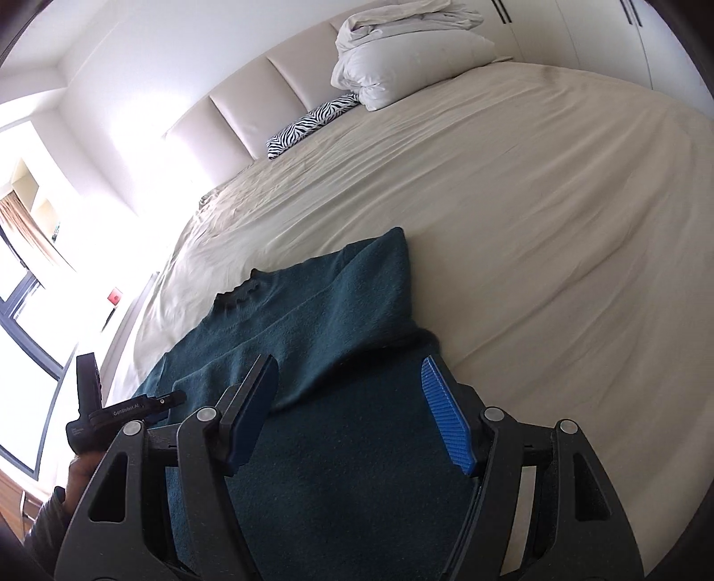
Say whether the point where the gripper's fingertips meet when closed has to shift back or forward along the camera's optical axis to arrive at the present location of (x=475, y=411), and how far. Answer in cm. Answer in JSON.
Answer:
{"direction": "back", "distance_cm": 5.0}

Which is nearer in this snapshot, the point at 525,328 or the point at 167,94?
the point at 525,328

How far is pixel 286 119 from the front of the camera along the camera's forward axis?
58.30 inches

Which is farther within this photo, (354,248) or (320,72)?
(320,72)

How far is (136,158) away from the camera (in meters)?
1.49

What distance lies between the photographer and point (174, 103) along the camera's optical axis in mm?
1329

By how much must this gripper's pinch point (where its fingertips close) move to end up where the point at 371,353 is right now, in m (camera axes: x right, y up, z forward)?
(0.015, -0.021, 0.107)

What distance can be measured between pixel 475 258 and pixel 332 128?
1.12 m

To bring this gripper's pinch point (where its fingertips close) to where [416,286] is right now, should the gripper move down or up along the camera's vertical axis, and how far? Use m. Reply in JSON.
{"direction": "up", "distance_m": 0.037}

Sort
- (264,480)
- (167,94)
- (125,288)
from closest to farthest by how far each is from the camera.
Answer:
(264,480)
(167,94)
(125,288)

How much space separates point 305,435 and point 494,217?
0.943 ft

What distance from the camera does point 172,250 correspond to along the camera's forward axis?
1128 mm

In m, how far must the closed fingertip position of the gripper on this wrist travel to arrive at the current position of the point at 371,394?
0.10

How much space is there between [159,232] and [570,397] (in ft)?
8.56

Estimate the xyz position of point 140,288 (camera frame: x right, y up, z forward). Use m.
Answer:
(-1.549, -0.010, 1.583)

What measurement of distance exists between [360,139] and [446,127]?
312 mm

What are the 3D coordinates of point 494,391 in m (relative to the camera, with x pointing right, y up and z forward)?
(0.098, -0.071, 0.163)

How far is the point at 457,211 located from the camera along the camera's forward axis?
0.31 metres

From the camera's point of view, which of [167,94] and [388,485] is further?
[167,94]

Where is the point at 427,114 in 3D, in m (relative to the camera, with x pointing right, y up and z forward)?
(0.195, 0.450, 0.597)

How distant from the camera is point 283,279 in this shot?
0.39 metres

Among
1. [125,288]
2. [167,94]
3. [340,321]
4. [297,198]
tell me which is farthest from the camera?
[125,288]

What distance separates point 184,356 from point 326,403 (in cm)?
32.3

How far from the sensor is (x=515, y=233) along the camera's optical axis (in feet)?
0.78

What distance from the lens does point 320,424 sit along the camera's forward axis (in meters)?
0.21

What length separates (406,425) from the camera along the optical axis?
178mm

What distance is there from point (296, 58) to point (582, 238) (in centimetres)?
184.0
